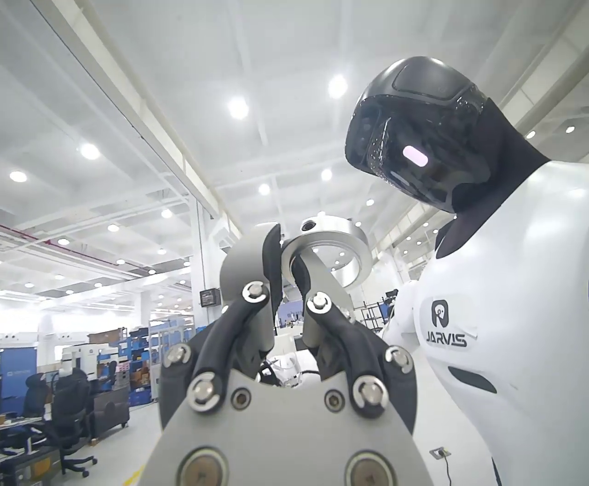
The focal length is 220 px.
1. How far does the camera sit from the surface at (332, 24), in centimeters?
around 327.3 cm
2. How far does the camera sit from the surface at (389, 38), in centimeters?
around 356.7 cm
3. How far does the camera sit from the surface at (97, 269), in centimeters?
around 675.6 cm
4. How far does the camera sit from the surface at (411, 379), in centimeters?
around 6.8 cm
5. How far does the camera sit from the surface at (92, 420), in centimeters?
around 303.6 cm
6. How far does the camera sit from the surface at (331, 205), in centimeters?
around 742.2 cm
